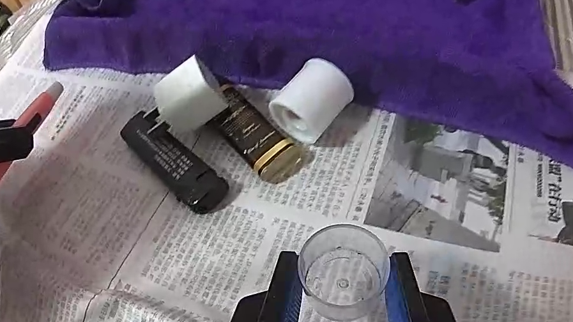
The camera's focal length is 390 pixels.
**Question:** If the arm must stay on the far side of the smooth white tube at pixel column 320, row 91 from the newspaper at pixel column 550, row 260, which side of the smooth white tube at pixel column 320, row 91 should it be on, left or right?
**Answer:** Left

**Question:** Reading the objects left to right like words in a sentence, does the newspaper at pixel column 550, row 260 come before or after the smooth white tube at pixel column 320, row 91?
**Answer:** After

